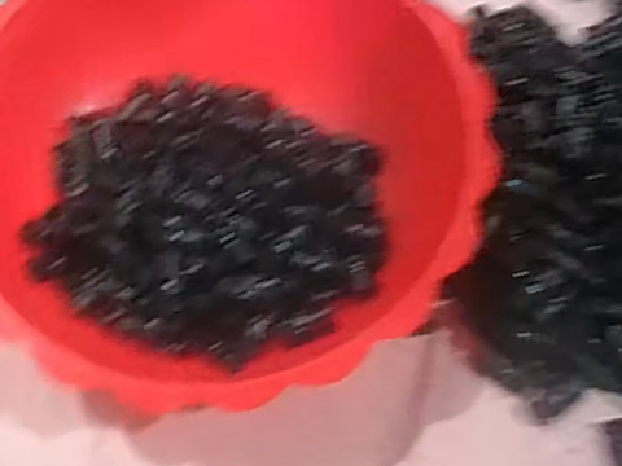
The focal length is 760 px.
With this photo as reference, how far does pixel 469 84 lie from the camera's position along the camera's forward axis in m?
0.361

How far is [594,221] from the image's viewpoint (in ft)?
1.222

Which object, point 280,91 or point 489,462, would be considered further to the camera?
point 280,91

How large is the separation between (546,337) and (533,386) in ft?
0.082

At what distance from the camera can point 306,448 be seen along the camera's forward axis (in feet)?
1.203

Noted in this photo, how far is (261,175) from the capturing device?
0.386 meters

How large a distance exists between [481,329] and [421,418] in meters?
0.055

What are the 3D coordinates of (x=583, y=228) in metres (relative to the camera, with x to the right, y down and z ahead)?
(0.132, -0.001, 0.374)

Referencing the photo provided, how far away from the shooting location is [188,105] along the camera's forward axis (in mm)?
421

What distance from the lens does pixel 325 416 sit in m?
0.377

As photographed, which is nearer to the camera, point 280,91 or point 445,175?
point 445,175

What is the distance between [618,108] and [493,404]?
0.534 ft

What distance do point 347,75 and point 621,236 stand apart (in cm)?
15.8

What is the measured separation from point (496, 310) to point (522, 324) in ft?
0.048

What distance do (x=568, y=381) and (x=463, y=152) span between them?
0.400ft

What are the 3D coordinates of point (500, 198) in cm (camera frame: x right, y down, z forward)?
(9.5, -1.6, 38.6)

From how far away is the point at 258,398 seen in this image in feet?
1.024

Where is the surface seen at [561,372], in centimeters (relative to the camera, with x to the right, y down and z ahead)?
(12.1, 6.8, 36.7)

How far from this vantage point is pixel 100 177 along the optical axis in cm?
39.0

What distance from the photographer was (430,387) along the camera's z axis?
37.3cm
